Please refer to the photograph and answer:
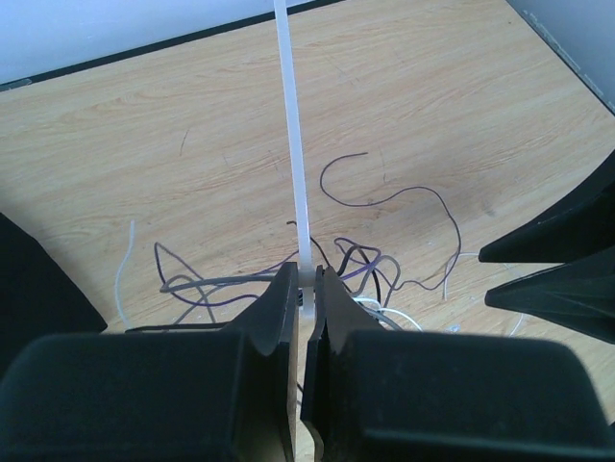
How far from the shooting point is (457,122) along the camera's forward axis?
1.832 ft

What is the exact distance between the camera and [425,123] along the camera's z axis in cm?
55.1

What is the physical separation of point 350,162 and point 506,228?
227mm

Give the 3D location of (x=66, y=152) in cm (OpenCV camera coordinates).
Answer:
(-30.6, -10.1, 47.4)

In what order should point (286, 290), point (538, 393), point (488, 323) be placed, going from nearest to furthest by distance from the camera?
1. point (538, 393)
2. point (286, 290)
3. point (488, 323)

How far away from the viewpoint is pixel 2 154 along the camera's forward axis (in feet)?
1.518

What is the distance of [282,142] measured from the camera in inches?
20.25

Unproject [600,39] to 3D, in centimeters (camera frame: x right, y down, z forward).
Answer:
(49.4, -32.4, 63.0)

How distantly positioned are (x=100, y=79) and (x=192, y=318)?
0.364 meters

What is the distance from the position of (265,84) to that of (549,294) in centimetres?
45.8

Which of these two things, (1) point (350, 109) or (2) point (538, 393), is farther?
(1) point (350, 109)

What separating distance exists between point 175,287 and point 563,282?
36.6 cm

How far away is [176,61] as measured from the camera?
548 mm

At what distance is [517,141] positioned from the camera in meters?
0.556

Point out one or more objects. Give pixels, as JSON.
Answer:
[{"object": "zip tie", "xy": [293, 144]}]

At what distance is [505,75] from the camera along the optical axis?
605mm

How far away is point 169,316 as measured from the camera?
413mm

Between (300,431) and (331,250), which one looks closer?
(300,431)
